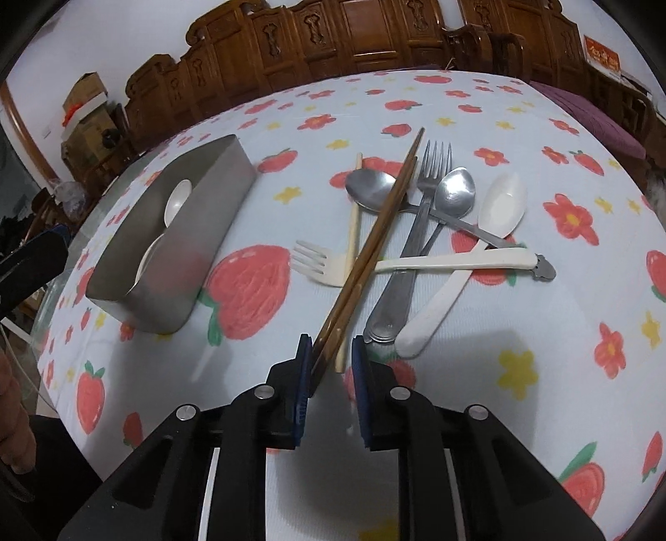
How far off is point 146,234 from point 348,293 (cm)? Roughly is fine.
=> Around 25 centimeters.
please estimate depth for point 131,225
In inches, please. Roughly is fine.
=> The depth is 8 inches.
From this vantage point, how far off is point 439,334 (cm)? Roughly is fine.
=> The camera is 12 centimeters from point 439,334.
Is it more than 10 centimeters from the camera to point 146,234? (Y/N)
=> Y
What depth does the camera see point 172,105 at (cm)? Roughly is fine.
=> 111 centimeters.
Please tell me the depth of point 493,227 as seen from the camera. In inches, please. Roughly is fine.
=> 6 inches or so.
